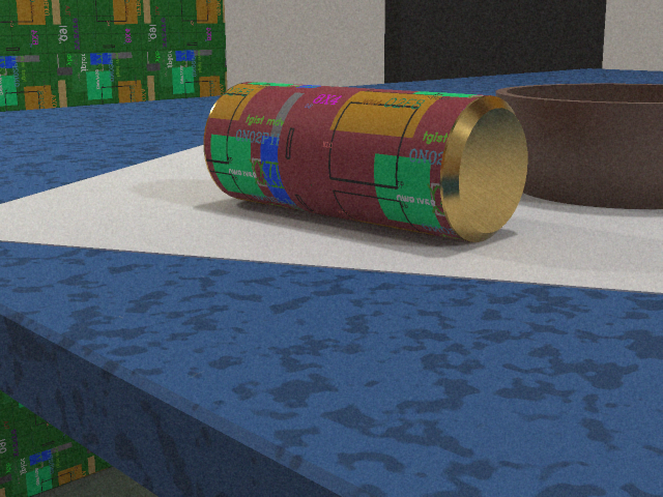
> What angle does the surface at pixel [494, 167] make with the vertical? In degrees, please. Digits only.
0
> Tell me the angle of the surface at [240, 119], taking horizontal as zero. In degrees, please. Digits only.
60
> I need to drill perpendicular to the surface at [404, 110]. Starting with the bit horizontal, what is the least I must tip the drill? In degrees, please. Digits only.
53
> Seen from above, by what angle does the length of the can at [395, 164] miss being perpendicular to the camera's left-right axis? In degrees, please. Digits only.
47
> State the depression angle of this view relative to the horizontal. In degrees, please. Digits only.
14
